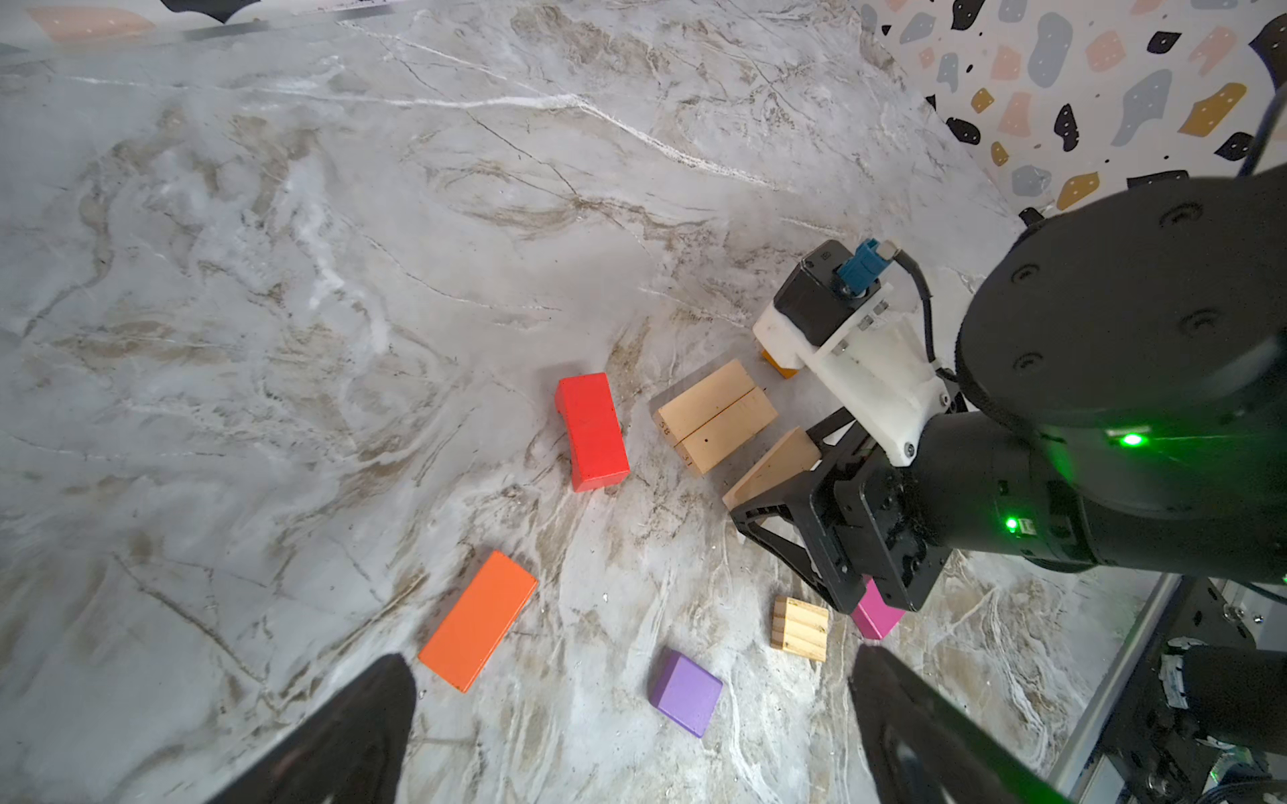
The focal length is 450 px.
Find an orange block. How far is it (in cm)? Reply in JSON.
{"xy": [466, 638], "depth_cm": 23.1}
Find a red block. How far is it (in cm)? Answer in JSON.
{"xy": [583, 397], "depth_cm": 27.1}
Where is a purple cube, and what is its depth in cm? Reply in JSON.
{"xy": [686, 691], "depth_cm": 25.1}
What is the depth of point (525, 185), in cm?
34.3
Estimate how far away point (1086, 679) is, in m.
0.344
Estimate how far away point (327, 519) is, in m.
0.243
